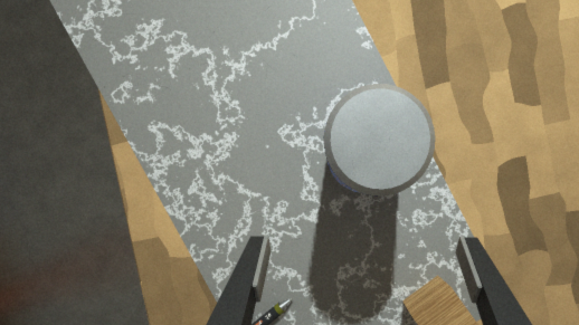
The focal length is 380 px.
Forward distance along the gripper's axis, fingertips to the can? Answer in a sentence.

The approach depth from the fingertips to the can is about 75 millimetres.

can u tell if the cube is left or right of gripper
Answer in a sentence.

In this image, the cube sits on the gripper's right.

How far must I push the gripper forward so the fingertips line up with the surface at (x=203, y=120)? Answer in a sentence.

Measured along the approach axis, the fingertips are short of the surface at (x=203, y=120) by 190 millimetres.

